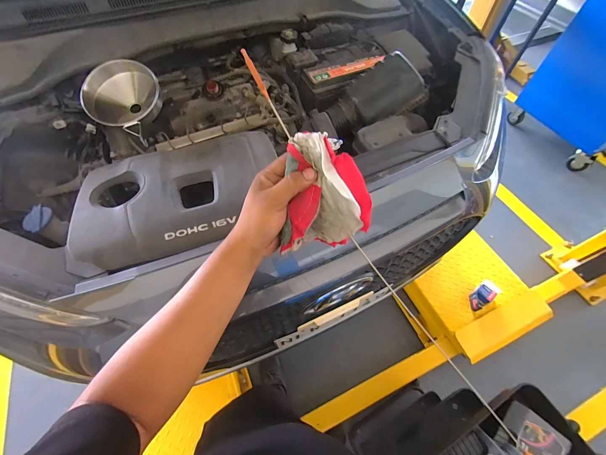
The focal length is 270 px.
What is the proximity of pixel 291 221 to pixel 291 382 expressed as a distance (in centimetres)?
112.8

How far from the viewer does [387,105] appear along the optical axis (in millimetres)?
814

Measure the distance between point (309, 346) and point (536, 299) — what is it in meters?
1.103

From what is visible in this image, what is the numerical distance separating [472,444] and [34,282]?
937 millimetres

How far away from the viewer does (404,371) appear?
1.247 m

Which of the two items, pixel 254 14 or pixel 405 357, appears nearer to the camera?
pixel 254 14

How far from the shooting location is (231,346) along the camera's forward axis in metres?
0.645

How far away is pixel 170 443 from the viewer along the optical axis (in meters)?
1.004

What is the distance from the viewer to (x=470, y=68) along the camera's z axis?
85.4 centimetres

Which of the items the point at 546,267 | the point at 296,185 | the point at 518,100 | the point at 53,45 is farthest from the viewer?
the point at 518,100

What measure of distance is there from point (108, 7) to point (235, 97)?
0.416 m

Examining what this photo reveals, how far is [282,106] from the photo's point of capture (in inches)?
31.80

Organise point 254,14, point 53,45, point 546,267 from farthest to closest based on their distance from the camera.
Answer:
point 546,267 → point 254,14 → point 53,45

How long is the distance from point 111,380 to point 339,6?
47.64 inches

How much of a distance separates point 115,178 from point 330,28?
2.714 feet

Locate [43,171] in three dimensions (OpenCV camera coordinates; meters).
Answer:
(-0.752, -0.163, 0.783)

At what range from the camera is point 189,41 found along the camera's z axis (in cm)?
86.3

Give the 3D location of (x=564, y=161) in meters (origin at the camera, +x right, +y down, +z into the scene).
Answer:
(1.832, -0.465, 1.897)

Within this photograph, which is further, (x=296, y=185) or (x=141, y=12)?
(x=141, y=12)

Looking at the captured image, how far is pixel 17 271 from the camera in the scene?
1.689ft

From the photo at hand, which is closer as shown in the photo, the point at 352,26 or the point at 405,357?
the point at 352,26

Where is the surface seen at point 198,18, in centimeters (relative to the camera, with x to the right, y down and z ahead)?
(-32.7, -65.1, 84.3)

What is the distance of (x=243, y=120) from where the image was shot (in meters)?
0.772
